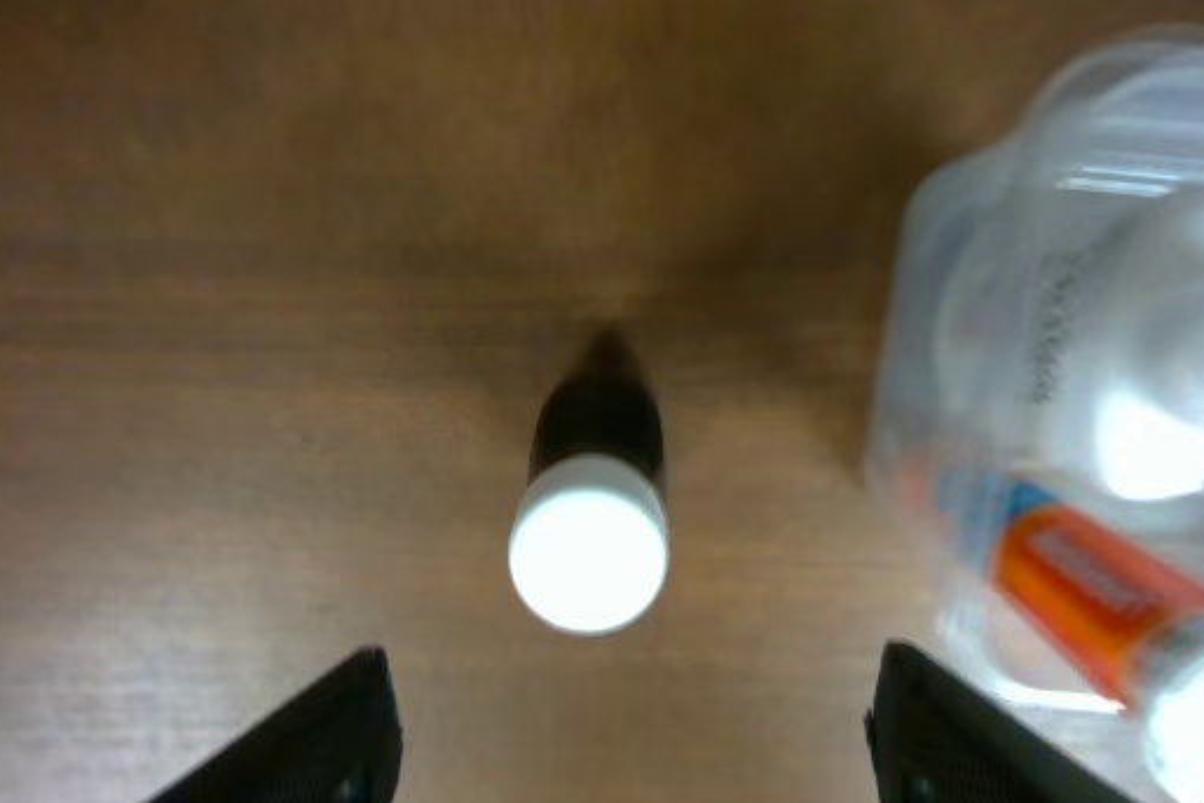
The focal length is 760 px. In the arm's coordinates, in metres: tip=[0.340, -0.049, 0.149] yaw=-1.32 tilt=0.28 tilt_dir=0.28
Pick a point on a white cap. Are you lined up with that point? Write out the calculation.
White cap: at (589, 558)
Spot straight below the gripper: (640, 554)
Offset right in the image: about -0.010 m
Offset up in the image: about -0.002 m
Image right, in the arm's axes = (cos(yaw), sin(yaw)) = (cos(-1.32), sin(-1.32)) = (0.248, -0.969)
Image up, in the arm's axes = (-sin(yaw), cos(yaw)) = (0.969, 0.248)
Move = offset right * image right + offset up * image up = -0.010 * (0.248, -0.969) + (-0.002) * (0.969, 0.248) = (-0.004, 0.009) m
Goal = tip + move = (0.340, -0.049) + (-0.004, 0.009) = (0.336, -0.040) m
Distance to move = sqrt((-0.004)^2 + 0.009^2) = 0.010 m
Lined up (within 0.02 m)? 0.010 < 0.02, so yes
